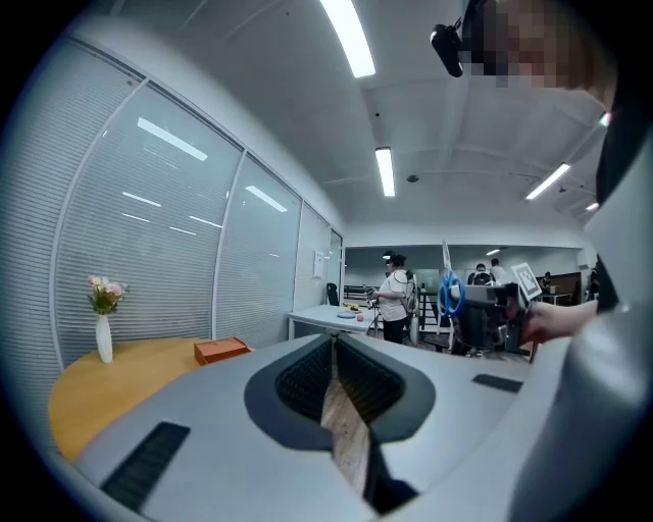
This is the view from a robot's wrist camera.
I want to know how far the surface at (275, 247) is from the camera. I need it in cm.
Roughly 168.9 centimetres.
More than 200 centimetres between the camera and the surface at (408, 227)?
Yes.
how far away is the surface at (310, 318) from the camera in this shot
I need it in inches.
Close to 65.6 inches.
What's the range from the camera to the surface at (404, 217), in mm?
I'd say 3702 millimetres.
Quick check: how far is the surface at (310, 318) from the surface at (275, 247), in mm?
About 900 millimetres apart.
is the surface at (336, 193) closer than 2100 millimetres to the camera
No.
